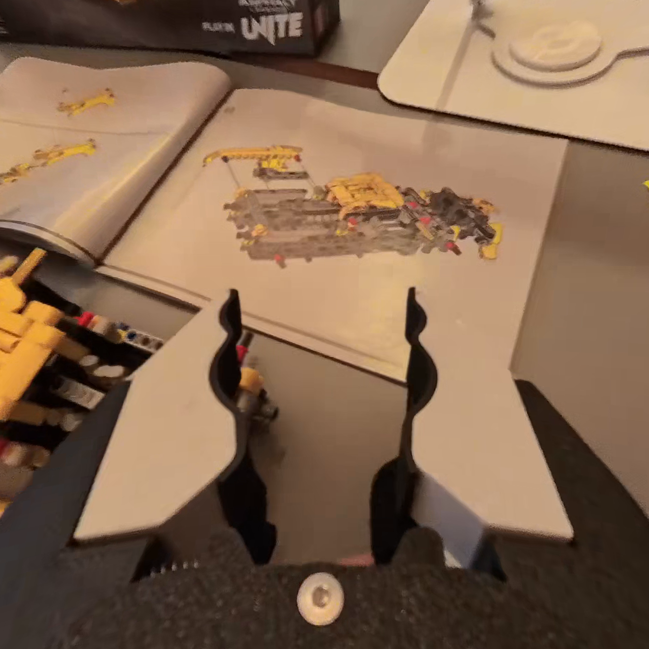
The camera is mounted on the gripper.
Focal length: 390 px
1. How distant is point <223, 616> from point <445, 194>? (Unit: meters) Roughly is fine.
Around 0.25 m
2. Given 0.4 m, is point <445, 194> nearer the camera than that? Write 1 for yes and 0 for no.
1
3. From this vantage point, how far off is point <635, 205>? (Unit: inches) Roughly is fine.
Around 9 in
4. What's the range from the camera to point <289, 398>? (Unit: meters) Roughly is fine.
Around 0.20 m
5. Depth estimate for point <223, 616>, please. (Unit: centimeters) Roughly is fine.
Around 5 cm
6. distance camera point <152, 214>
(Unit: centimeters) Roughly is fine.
Around 27 cm
